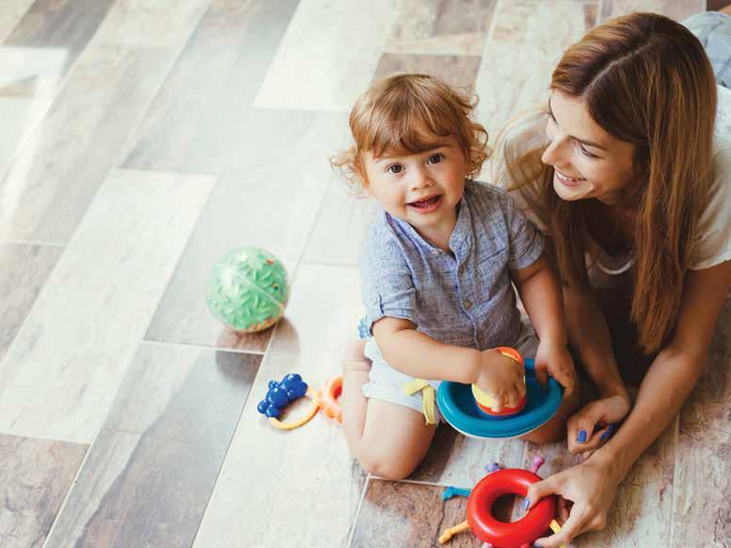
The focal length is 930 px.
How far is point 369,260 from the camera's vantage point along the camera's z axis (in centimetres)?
135

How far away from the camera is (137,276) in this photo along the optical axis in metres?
1.85

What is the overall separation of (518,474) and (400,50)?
1190 mm

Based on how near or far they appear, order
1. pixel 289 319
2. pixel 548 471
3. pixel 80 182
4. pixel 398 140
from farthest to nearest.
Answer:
pixel 80 182, pixel 289 319, pixel 548 471, pixel 398 140

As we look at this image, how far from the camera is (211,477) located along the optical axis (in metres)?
1.51

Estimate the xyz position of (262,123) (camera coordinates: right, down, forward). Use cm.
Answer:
(-24, -34, 212)

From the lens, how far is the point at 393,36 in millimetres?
2280

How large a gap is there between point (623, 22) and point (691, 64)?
0.33ft

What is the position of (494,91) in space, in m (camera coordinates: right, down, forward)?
(0.29, -0.41, 2.08)

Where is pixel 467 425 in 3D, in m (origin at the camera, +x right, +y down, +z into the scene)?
(0.15, 0.22, 1.33)

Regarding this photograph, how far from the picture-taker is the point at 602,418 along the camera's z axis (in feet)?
4.71

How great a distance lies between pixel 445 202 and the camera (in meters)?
1.28

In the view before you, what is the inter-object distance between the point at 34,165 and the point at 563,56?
4.43 feet

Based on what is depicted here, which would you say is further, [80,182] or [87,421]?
[80,182]

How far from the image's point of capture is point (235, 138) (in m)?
2.10

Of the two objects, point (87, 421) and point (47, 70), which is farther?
point (47, 70)

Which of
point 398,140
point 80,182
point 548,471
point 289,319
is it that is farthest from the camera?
point 80,182

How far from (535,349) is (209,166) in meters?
0.90

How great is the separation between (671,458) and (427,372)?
420 mm

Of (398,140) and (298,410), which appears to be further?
(298,410)

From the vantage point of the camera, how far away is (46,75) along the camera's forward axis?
2359mm

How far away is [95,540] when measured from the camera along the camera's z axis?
1459 mm

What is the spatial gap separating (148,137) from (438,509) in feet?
3.82
